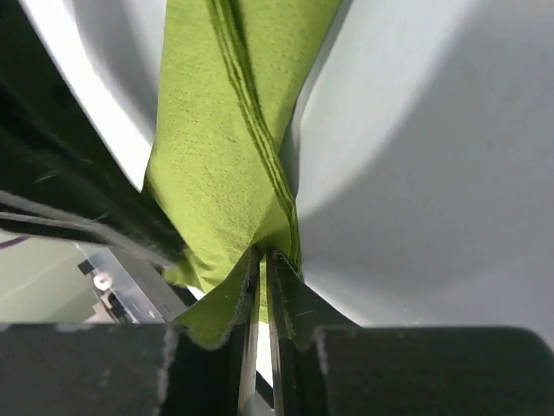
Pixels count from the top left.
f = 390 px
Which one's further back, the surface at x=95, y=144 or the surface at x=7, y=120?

the surface at x=95, y=144

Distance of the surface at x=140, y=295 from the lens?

~47.5 centimeters

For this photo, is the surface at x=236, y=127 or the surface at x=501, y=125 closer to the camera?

the surface at x=501, y=125

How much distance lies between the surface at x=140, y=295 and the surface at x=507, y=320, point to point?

~45.4 centimeters

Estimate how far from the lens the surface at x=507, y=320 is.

~8.6 centimeters

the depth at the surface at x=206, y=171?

~12.7 centimeters

